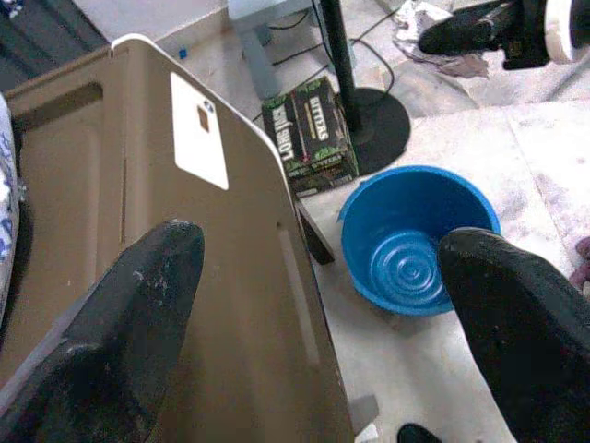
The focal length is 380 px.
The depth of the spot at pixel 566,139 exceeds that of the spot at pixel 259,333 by 24.7 inches.
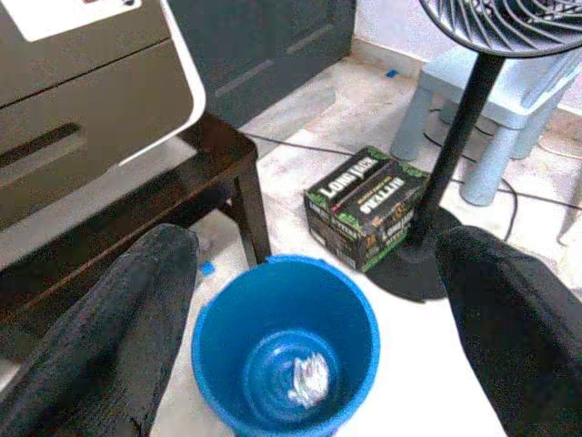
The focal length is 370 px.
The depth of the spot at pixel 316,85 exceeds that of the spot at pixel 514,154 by 10.4 inches.
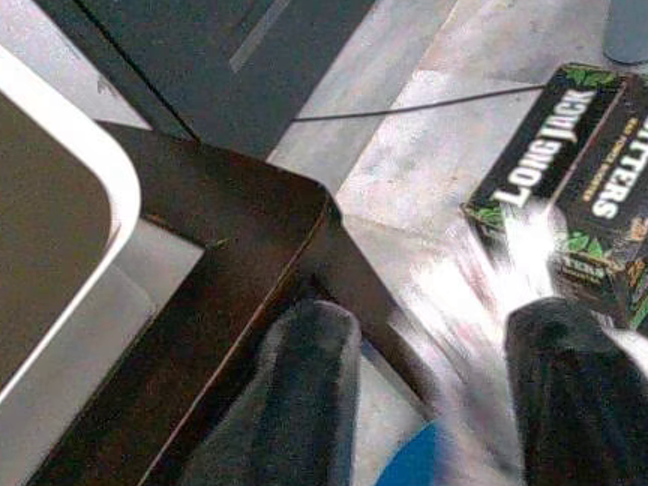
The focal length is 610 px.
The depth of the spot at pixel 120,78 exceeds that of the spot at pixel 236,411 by 28.2 inches.
